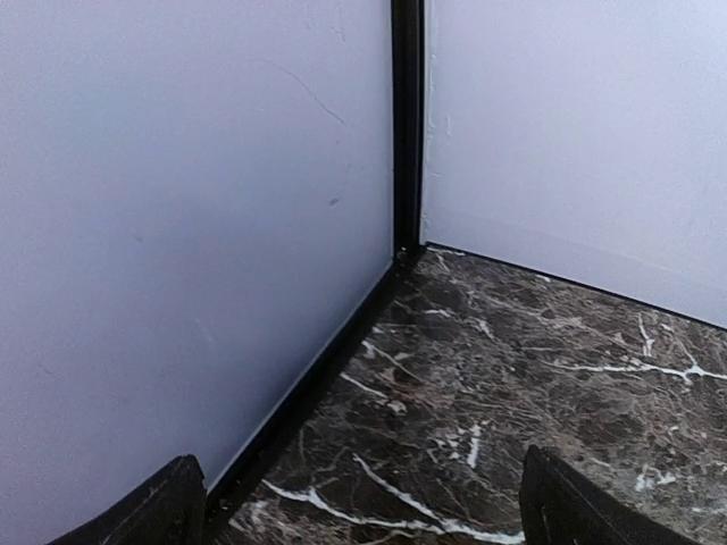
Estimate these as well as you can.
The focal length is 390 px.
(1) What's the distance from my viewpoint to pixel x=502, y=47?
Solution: 35.1 cm
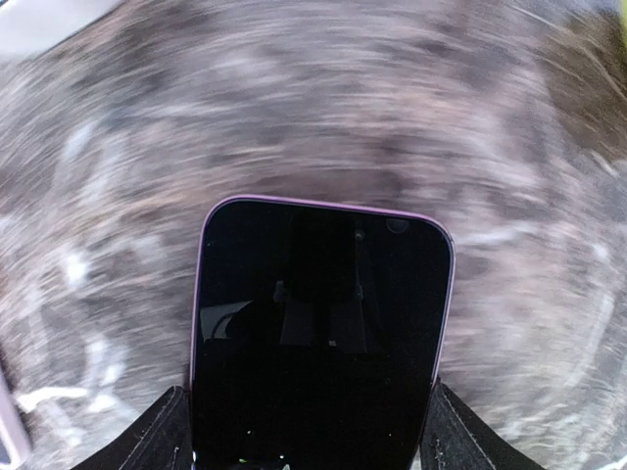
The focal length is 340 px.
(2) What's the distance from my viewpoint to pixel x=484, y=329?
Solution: 9.7 cm
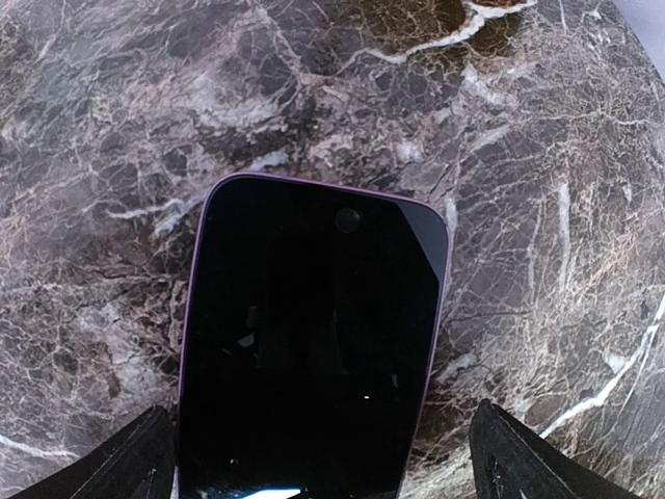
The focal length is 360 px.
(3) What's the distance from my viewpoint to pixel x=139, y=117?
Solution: 10.3 cm
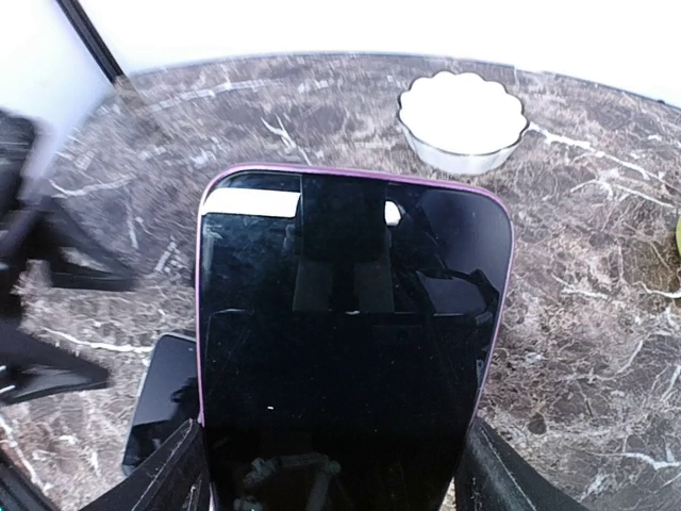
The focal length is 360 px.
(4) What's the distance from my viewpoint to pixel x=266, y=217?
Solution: 7.7 cm
